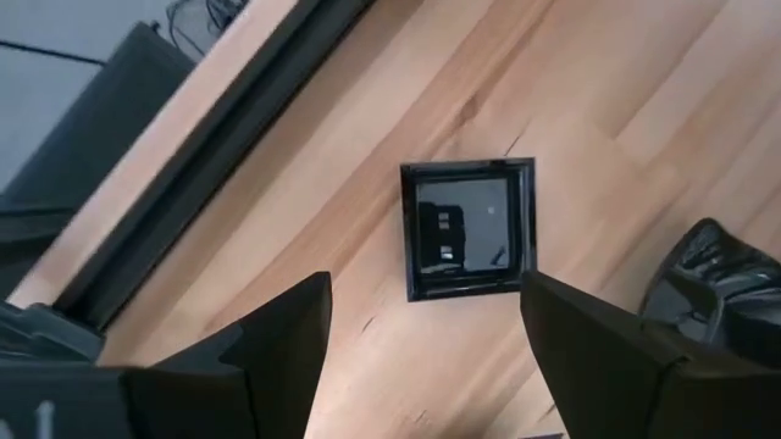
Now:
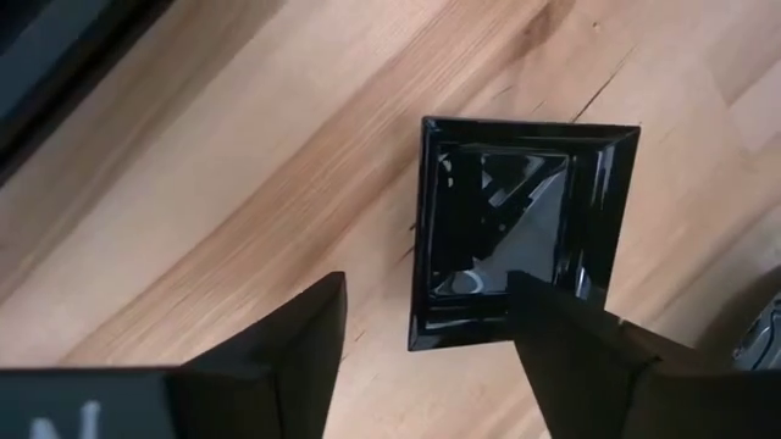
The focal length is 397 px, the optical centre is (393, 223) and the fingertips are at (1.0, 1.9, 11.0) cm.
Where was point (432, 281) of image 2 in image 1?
[422, 264]
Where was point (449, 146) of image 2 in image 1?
[422, 180]
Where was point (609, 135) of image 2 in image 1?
[517, 164]
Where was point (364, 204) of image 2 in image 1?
[378, 218]
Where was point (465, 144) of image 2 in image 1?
[432, 177]
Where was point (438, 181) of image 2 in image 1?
[418, 202]
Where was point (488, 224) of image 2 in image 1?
[455, 228]
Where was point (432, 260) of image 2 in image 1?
[419, 249]
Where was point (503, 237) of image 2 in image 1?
[468, 236]
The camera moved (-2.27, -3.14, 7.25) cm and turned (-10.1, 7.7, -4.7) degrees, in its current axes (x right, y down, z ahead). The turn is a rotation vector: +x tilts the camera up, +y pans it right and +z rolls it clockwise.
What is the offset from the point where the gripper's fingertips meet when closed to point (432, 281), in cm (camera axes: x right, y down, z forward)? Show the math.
Same point in image 1: (422, 264)
Lens distortion: small
Corrected for the turn = (422, 264) rotated by (10.1, -7.7, 4.7) degrees = (368, 194)
Disparity in y = 194 - 281 = -87 px
Pixels from centre = 194 - 223 = -29 px
Depth = (focal length · move down - pixels from centre · move ahead) / disparity = (397 · (-3.14) - (-29) · 7.25) / (-87) = (-1246.58 - (-210.25)) / (-87) = -1036.33 / (-87) = 11.9 cm
Right of the camera = (x - centre x) · depth / focal length = (432 - 393) · 11.9 / 397 = 1.2 cm
Down from the camera = (y - centre y) · depth / focal length = (281 - 223) · 11.9 / 397 = 1.7 cm
Offset = (right, down, depth) - fingertips = (1.2, 1.7, 11.9) - (1.0, 1.9, 11.0) = (0.2, -0.2, 0.9) cm
Would the fingertips close on that exact spot? maybe
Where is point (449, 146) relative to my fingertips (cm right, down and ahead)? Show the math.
Same point in image 1: (422, 180)
Lens distortion: small
Corrected for the turn = (422, 180) rotated by (10.1, -7.7, 4.7) degrees = (375, 108)
Disparity in x = 375 - 449 = -74 px
Pixels from centre = 375 - 393 = -18 px
Depth = (focal length · move right - pixels from centre · move ahead) / disparity = (397 · (-2.27) - (-18) · 7.25) / (-74) = (-901.19 - (-130.5)) / (-74) = -770.69 / (-74) = 10.4 cm
Right of the camera = (x - centre x) · depth / focal length = (449 - 393) · 10.4 / 397 = 1.5 cm
Down from the camera = (y - centre y) · depth / focal length = (146 - 223) · 10.4 / 397 = -2.0 cm
Offset = (right, down, depth) - fingertips = (1.5, -2.0, 10.4) - (1.0, 1.9, 11.0) = (0.5, -3.9, -0.6) cm
Would the fingertips close on that exact spot? no
